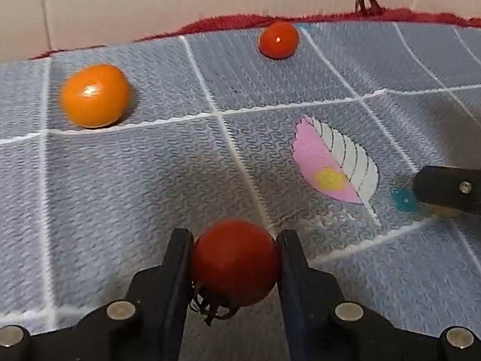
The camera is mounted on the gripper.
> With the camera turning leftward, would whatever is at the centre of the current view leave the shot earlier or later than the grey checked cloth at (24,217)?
Earlier
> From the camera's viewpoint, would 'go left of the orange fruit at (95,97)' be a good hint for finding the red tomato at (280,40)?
No
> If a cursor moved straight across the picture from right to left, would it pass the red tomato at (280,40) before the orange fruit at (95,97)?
Yes
